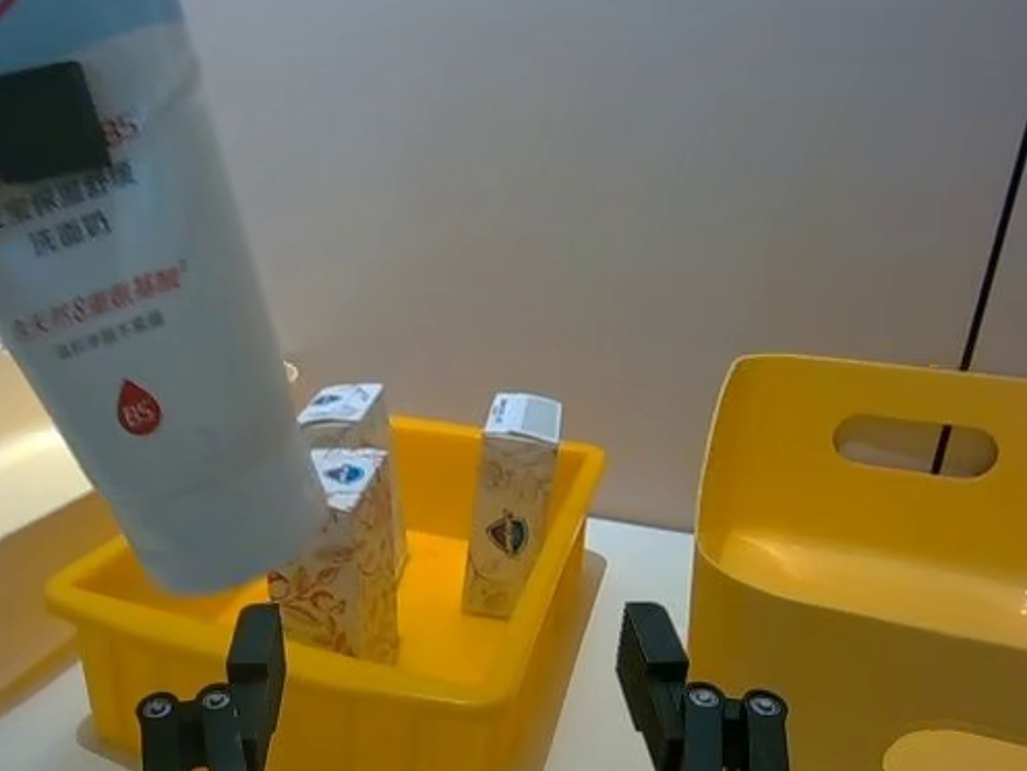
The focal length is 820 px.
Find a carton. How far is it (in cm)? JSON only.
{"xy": [520, 434], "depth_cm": 37.2}
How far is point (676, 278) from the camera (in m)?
0.47
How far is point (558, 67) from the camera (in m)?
0.45
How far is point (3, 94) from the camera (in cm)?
14.2
